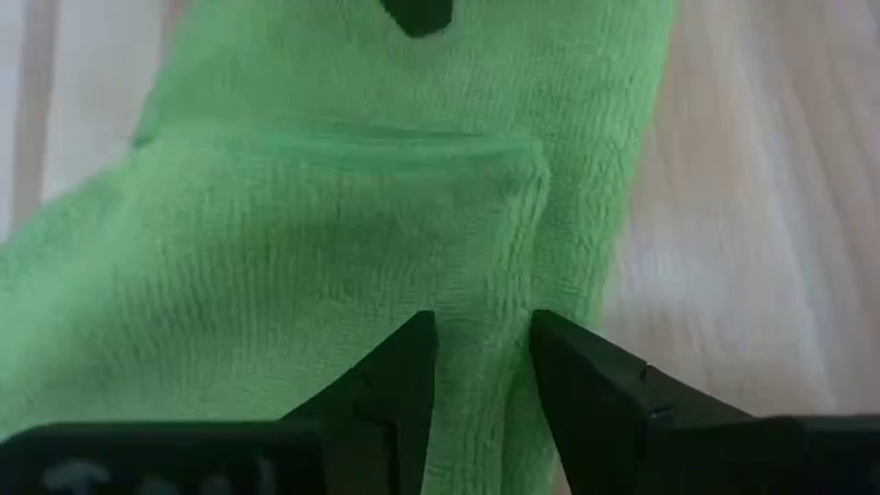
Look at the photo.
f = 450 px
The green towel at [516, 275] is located 1.5 centimeters from the end effector's fingertips.
